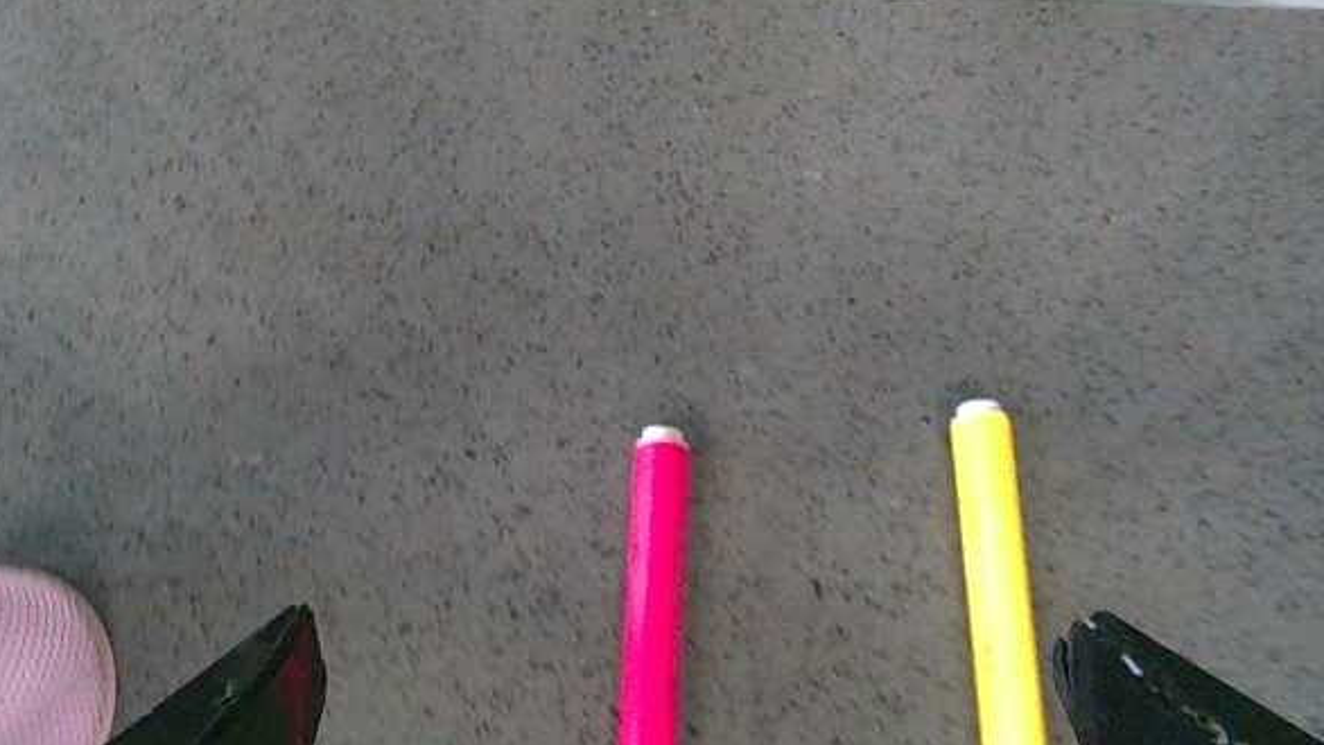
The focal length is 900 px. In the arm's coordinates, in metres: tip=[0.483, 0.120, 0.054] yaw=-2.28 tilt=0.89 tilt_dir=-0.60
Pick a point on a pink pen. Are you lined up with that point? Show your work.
Pink pen: pixel (654, 651)
Going straight down, the gripper lands at: (698, 716)
Error right in the picture ≈ -0.011 m
Error up in the picture ≈ 0.016 m
Picture right, in the arm's axes = (cos(yaw), sin(yaw)) = (cos(-2.28), sin(-2.28)) = (-0.651, -0.759)
Picture up, in the arm's axes = (-sin(yaw), cos(yaw)) = (0.759, -0.651)
Move = error right × picture right + error up × picture up = -0.011 × (-0.651, -0.759) + 0.016 × (0.759, -0.651) = (0.019, -0.002) m
New position = tip + move = (0.483, 0.120) + (0.019, -0.002) = (0.502, 0.118) m
Distance to move = √(0.019² + (-0.002)²) = 0.019 m
Lined up (within 0.02 m)? 0.019 < 0.02, so yes
